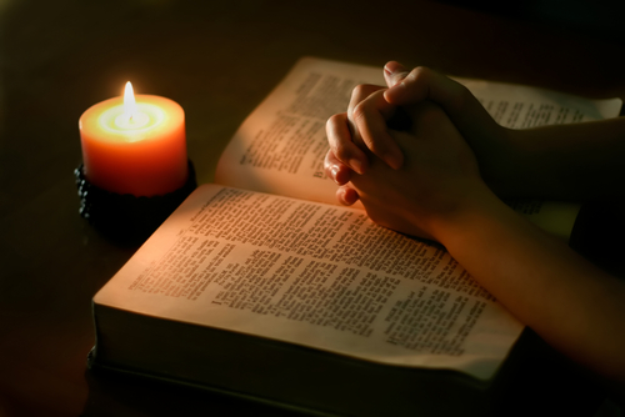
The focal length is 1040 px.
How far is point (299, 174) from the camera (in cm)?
75.1
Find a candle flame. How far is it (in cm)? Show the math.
Pixel: (129, 101)
Edge pixels: (129, 81), (129, 120)
Size in the image = 120 - 81 = 39 px
True size ~ 2.7 cm
Distance from the camera = focal length * true size / size in the image = 1040 * 2.7 / 39 = 72.0 cm
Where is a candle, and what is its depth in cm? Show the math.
Pixel: (135, 145)
Edge pixels: (79, 122), (186, 165)
Size in the image = sqrt((186 - 79)**2 + (165 - 122)**2) = 115 px
True size ~ 8.0 cm
Distance from the camera = focal length * true size / size in the image = 1040 * 8.0 / 115 = 72.3 cm
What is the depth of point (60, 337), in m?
0.637
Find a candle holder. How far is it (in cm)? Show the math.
Pixel: (128, 209)
Edge pixels: (79, 210), (179, 205)
Size in the image = sqrt((179 - 79)**2 + (210 - 205)**2) = 100 px
True size ~ 6.9 cm
Distance from the camera = focal length * true size / size in the image = 1040 * 6.9 / 100 = 71.8 cm
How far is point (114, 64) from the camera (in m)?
0.958
